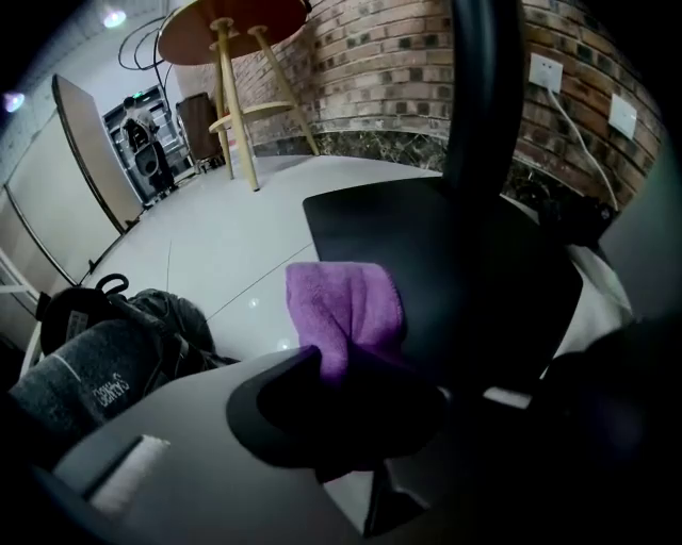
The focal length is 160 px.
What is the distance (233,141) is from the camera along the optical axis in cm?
103.1

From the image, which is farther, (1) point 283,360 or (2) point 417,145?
(2) point 417,145

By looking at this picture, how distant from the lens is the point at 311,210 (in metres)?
0.26

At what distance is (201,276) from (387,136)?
28.60 inches

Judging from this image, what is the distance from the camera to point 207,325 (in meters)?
0.17

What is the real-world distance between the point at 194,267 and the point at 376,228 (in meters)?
0.34

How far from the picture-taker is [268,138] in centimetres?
101.1

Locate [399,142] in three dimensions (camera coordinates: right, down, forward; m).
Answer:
(0.229, -0.475, 0.480)

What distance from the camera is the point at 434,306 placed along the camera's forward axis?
0.12 meters

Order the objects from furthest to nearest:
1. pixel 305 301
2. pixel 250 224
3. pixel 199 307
pixel 250 224, pixel 199 307, pixel 305 301

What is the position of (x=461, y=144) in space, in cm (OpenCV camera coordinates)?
(12.8, -12.9, 11.4)

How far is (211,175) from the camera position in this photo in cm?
123.6

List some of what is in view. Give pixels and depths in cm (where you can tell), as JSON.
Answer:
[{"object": "black curved pedestal column", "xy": [485, 96]}, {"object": "purple fluffy cloth", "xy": [344, 310], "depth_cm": 10.5}]

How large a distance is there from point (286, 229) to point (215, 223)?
261 millimetres

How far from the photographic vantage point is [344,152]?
670mm

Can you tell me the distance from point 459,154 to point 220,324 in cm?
34.3

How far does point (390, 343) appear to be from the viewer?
10.8 centimetres

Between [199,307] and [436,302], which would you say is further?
[199,307]
